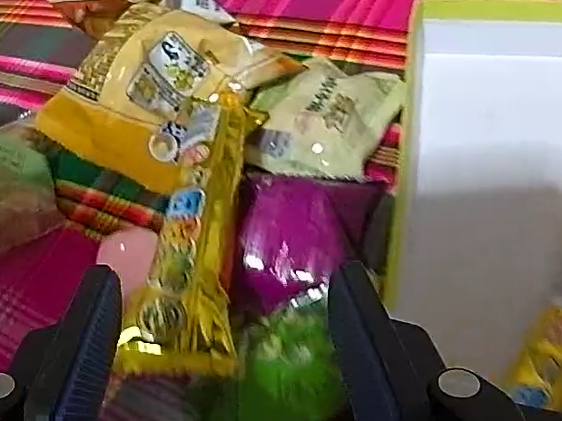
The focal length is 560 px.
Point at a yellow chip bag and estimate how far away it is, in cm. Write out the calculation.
Location: (123, 111)
Edge pixels: (104, 166), (222, 26)
Span in pixels = √((222 − 104)² + (166 − 26)²) = 183 px
Real span ≈ 8.2 cm
Distance from the camera = focal length × real span ÷ span in pixels = 560 × 8.2 ÷ 183 = 25.1 cm
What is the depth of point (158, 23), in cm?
25.1
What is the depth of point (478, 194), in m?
0.20
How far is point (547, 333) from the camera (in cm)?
14.0
